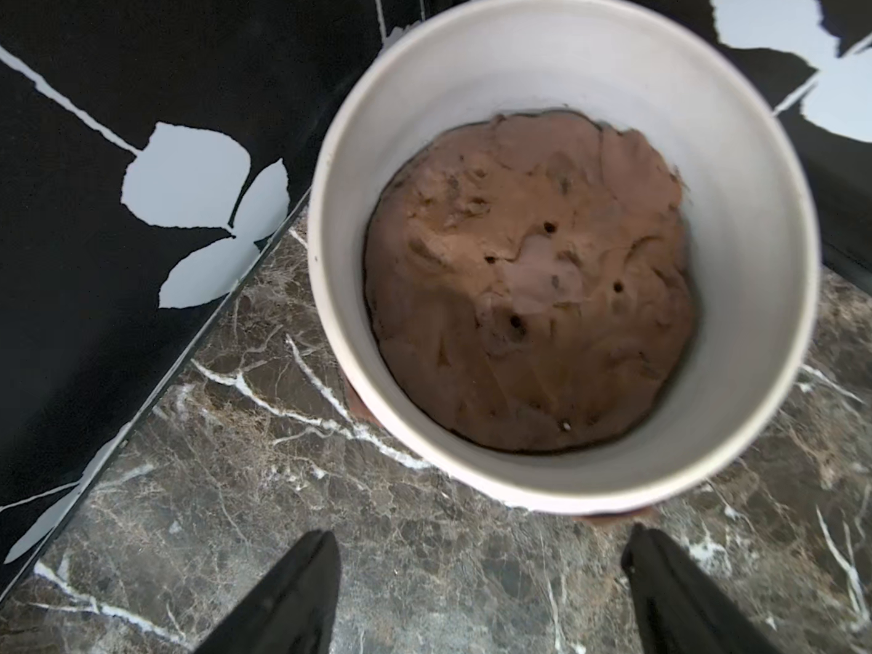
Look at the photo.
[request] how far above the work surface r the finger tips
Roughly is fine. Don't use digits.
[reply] Twenty-two centimetres.
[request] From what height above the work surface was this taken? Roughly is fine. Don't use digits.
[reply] Thirty-three centimetres.
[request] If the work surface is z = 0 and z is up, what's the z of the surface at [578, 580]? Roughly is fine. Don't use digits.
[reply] Zero centimetres.
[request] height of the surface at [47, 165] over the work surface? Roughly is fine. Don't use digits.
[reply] Fourteen centimetres.
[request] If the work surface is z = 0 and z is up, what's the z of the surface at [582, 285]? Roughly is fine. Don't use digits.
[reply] Eleven centimetres.
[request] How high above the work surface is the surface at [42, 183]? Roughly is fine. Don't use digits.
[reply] Thirteen centimetres.
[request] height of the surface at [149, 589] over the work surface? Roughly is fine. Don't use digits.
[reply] Zero centimetres.
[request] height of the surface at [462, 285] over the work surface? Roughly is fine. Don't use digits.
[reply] Twelve centimetres.
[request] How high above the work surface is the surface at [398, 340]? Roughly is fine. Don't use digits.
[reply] Twelve centimetres.
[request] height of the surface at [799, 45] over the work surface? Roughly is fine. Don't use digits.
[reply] Ten centimetres.
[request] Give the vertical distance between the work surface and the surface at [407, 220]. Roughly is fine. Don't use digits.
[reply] Twelve centimetres.
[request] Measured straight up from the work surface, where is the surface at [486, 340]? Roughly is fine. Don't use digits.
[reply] Twelve centimetres.
